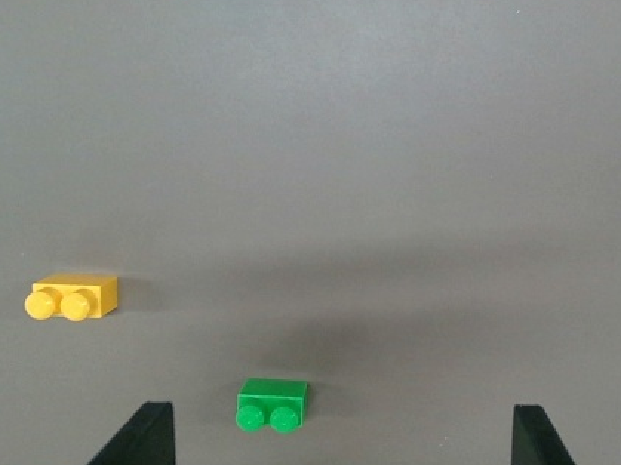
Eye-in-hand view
Prompt: If the yellow block located at (79, 298) and the green brick located at (267, 402) swapped places, on which side of the yellow block located at (79, 298) would the green brick located at (267, 402) then be in the image, left or right?
Response: left

Prompt: If this photo were flipped upside down, would the yellow block located at (79, 298) appear above the green brick located at (267, 402)?
Response: no

Prompt: On the horizontal interval spanning the centers of the yellow block located at (79, 298) and the green brick located at (267, 402), which end, left or right, is the green brick located at (267, 402) at?
Response: right

Prompt: If the picture were flipped upside down, would the green brick located at (267, 402) be above the yellow block located at (79, 298)?
Response: yes

